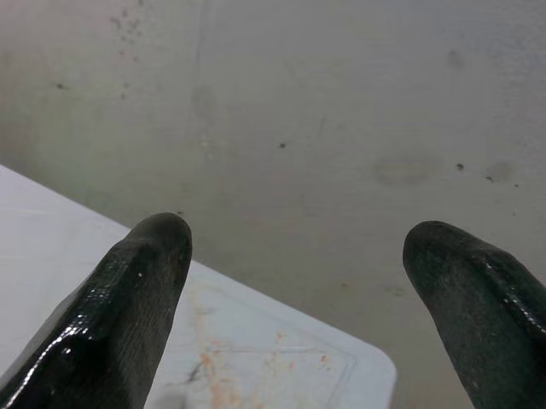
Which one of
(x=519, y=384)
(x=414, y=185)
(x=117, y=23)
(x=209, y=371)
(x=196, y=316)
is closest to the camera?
(x=519, y=384)

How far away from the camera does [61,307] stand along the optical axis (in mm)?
62

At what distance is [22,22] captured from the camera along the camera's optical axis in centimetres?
94.0

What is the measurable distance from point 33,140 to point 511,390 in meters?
1.23

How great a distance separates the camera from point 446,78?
17.91 inches

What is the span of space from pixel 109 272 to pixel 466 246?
0.08 metres

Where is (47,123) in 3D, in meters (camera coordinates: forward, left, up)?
(0.957, 0.647, 0.231)

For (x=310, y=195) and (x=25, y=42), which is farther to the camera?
(x=25, y=42)

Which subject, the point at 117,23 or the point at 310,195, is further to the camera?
the point at 117,23

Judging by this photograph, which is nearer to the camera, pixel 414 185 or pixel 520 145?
pixel 520 145

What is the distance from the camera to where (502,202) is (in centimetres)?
44.4

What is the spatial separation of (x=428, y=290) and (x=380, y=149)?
1.460 ft

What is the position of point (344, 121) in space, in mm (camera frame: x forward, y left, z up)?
(531, -101, 129)

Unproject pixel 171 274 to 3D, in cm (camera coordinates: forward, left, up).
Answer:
(8.5, 2.6, -1.7)

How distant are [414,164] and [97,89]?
0.77 meters

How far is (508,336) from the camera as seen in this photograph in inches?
2.52

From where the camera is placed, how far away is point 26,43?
0.95m

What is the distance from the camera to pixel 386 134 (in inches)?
19.77

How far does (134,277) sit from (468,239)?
3.00 inches

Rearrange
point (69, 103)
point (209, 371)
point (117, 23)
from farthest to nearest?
point (69, 103) → point (117, 23) → point (209, 371)

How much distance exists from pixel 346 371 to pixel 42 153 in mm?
1070

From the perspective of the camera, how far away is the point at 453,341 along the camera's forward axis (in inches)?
3.18

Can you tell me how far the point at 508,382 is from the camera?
6.5 cm
